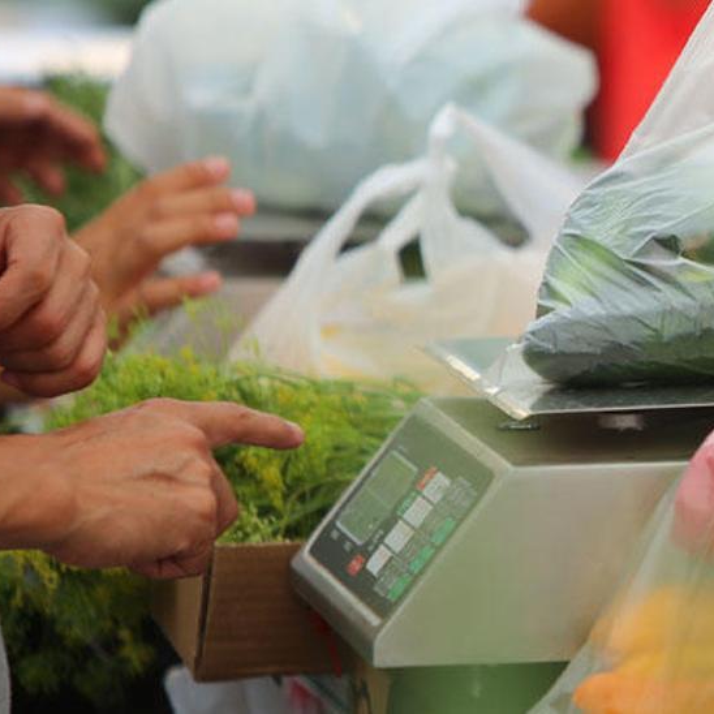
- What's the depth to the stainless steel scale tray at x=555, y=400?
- 132.0 cm from the camera.
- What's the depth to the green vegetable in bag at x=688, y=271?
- 132.5 cm from the camera.
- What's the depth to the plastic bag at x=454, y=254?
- 182.1 cm from the camera.
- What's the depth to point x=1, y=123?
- 205.4 cm from the camera.
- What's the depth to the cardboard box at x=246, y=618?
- 142.1 cm from the camera.
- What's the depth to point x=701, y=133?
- 136.1 cm from the camera.
